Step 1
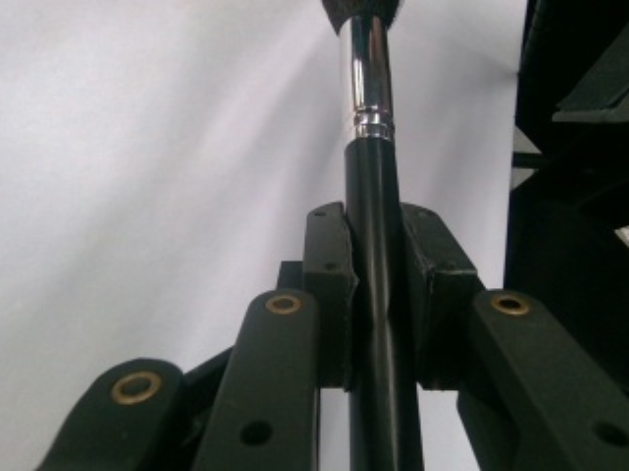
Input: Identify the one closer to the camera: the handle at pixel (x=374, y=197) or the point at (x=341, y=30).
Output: The handle at pixel (x=374, y=197)
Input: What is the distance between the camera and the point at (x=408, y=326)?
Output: Approximately 8.2 cm
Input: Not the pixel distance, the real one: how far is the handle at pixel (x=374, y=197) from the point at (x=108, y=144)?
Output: Approximately 10.0 cm
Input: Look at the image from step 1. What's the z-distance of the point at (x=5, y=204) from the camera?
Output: Approximately 12.0 cm
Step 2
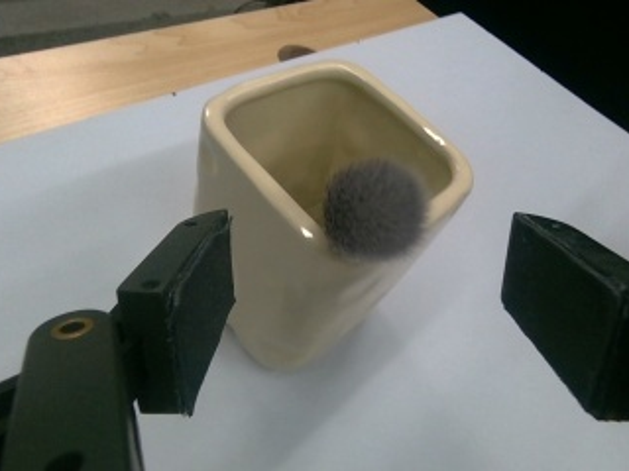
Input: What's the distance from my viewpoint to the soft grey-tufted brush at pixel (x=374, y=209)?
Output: Approximately 10.1 cm
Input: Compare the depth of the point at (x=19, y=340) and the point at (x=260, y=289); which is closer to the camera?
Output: The point at (x=260, y=289)
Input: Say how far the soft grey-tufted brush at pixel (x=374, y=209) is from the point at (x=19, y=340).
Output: Approximately 17.4 cm
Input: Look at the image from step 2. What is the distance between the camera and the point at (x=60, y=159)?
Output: Approximately 24.6 cm
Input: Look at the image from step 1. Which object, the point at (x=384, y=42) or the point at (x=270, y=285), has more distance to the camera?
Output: The point at (x=270, y=285)
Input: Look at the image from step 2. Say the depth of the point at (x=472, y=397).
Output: Approximately 22.7 cm
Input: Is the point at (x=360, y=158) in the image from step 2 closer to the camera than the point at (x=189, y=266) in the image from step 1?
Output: No
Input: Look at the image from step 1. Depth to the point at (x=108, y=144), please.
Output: Approximately 14.1 cm
